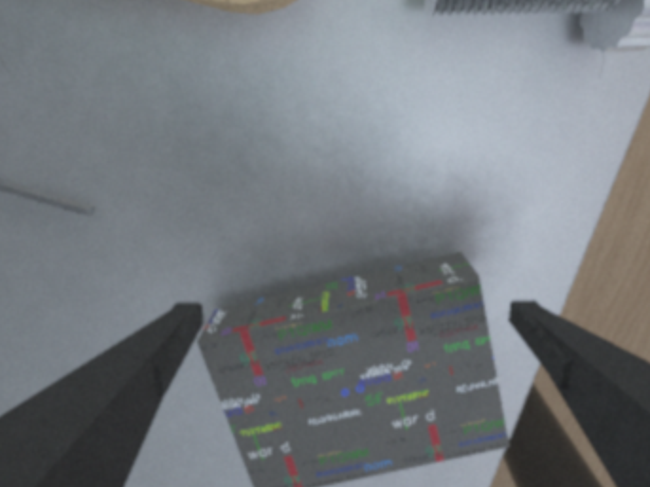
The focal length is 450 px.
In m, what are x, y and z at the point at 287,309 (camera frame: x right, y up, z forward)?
(-0.013, -0.024, 0.166)

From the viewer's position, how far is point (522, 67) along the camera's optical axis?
0.152 meters

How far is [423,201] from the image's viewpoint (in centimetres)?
16.8

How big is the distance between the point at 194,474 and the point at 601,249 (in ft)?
2.975

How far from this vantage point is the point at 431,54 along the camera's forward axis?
0.152m

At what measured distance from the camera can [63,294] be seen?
0.609ft

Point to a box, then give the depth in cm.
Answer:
(357, 376), 16.4 cm

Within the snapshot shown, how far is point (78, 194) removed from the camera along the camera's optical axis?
0.172m

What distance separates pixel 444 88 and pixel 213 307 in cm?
12.2

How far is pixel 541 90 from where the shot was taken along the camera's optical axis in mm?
154

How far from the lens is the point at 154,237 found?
177mm

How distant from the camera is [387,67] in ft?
0.504

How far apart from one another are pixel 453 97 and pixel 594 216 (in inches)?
2.83

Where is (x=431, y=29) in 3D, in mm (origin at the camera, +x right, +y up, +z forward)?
(36, 73, 149)

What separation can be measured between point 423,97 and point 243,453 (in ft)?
0.482
